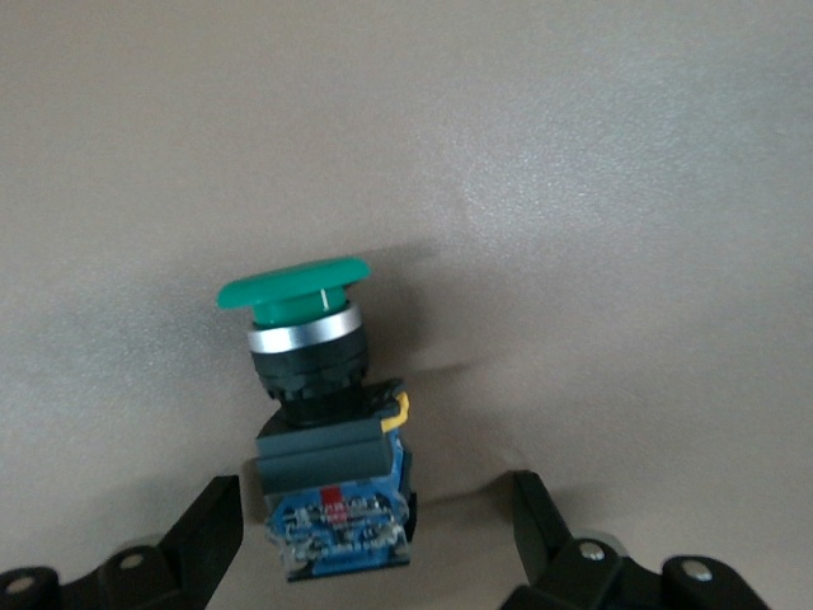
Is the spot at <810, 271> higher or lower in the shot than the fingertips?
Higher
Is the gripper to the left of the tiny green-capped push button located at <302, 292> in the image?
No
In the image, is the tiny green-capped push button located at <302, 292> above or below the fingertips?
Above
